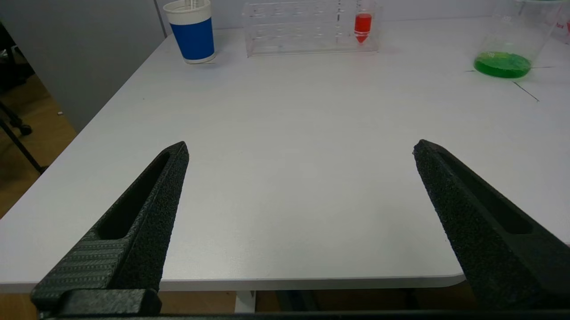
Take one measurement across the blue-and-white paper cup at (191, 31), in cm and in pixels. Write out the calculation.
True size ≈ 6.7 cm
Edge pixels: (173, 33), (212, 30)
Size in pixels = √((212 - 173)² + (33 - 30)²) = 39 px
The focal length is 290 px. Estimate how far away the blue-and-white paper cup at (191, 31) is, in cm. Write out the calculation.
Distance = focal length · true size / size in pixels = 290 · 6.7 / 39 = 49.8 cm
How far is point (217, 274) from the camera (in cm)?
22.9
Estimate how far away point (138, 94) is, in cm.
46.2
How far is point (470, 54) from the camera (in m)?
0.504
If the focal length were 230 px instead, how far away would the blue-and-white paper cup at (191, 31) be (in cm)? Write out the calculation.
Distance = focal length · true size / size in pixels = 230 · 6.7 / 39 = 39.5 cm
